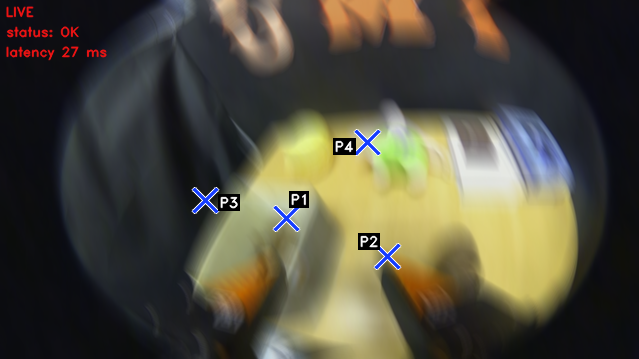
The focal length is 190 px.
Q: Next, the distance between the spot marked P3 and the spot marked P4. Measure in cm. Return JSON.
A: {"value_cm": 86.6}
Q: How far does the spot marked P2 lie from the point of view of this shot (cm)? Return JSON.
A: {"value_cm": 33.0}
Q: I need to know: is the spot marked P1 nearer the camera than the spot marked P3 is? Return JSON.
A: {"value": true}
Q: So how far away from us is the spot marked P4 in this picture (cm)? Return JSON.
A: {"value_cm": 44.6}
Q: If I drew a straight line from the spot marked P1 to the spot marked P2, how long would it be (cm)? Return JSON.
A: {"value_cm": 24.1}
